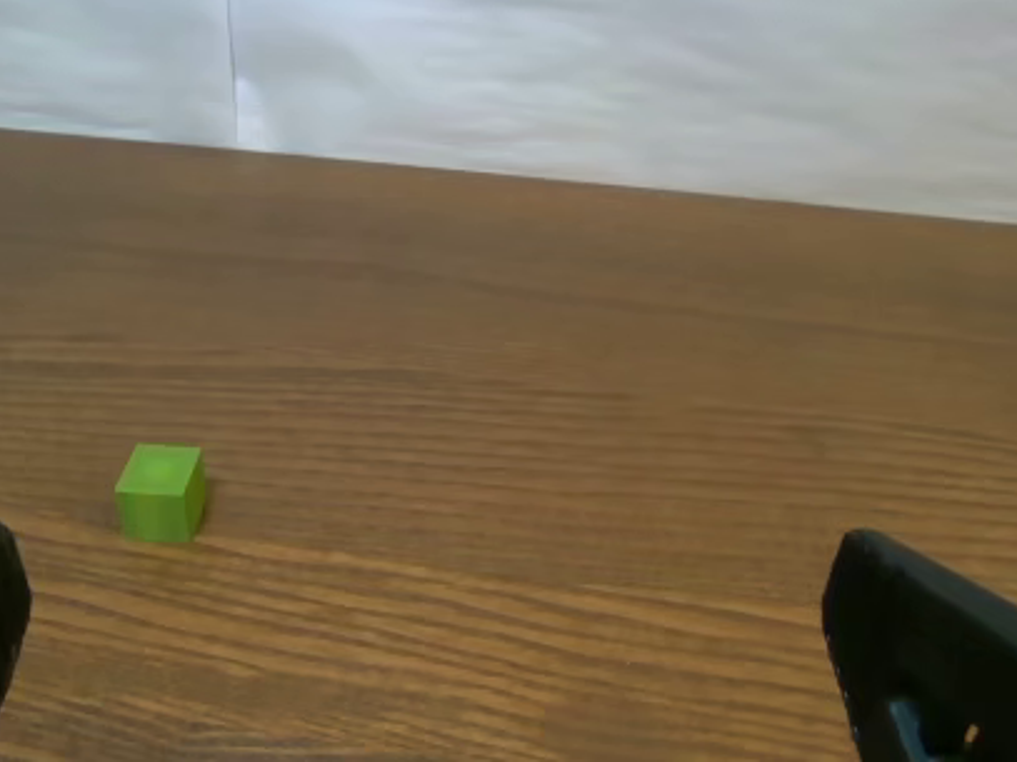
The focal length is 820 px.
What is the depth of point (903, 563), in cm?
8.5
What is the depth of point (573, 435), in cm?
38.4
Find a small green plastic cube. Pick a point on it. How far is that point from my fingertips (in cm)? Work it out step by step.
Where the fingertips would meet: pixel (429, 564), depth ≈ 9.8 cm
Small green plastic cube: pixel (161, 490), depth ≈ 30.6 cm
Forward = object depth − fingertip depth = 30.6 − 9.8 = 20.8 cm
Right of the fingertips ≈ -10.0 cm
Down from the fingertips ≈ 3.5 cm
Straight-line distance = √(forward² + right² + down²) = √(20.8² + (-10.0)² + 3.5²) = 23.3 cm
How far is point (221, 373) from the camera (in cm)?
41.0
